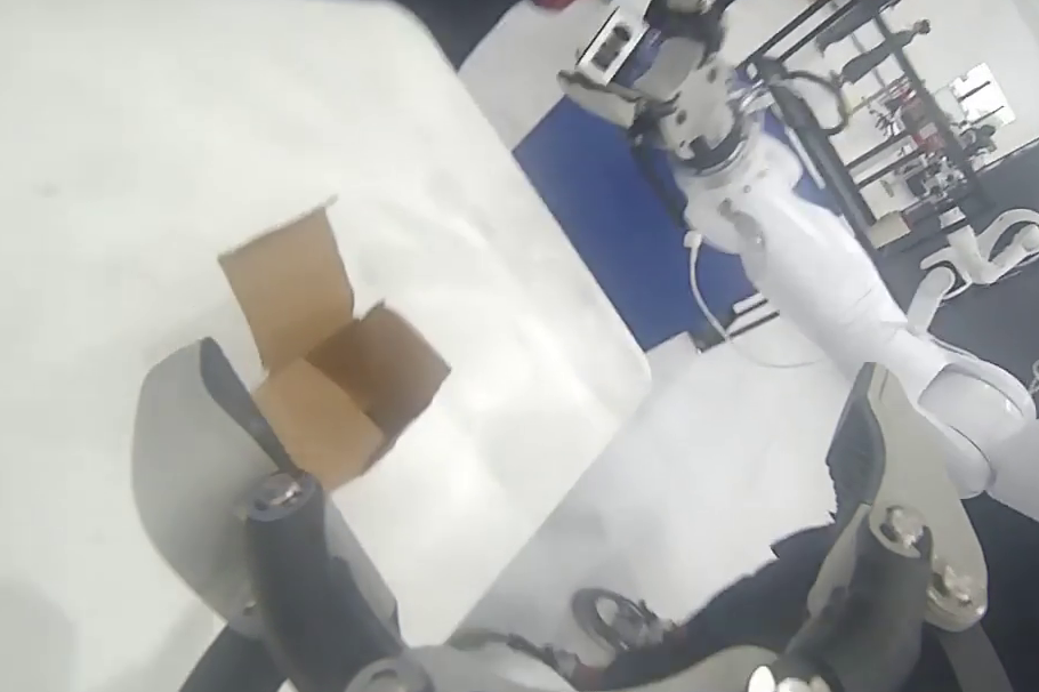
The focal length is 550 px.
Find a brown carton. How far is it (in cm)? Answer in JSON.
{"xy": [344, 387], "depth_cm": 34.3}
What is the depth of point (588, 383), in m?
0.641
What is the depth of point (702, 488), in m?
1.839
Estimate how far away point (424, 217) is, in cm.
57.1
